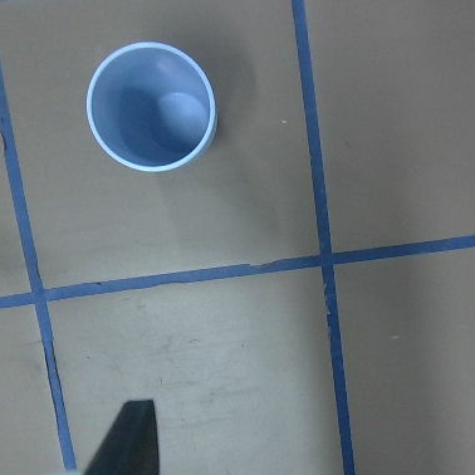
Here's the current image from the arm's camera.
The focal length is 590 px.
Operator: Tell me the horizontal and vertical moves to align the end effector with the cup at <150, 96>.
[A] left: 4.9 in, down: 4.2 in
[B] right: 4.9 in, up: 4.2 in
[C] left: 4.9 in, up: 4.2 in
[D] right: 4.9 in, down: 4.2 in
Robot: C
Operator: For this image, determine the depth of the cup at <150, 96>.
[A] 9.0 in
[B] 17.5 in
[C] 66.0 in
[D] 34.0 in
Robot: B
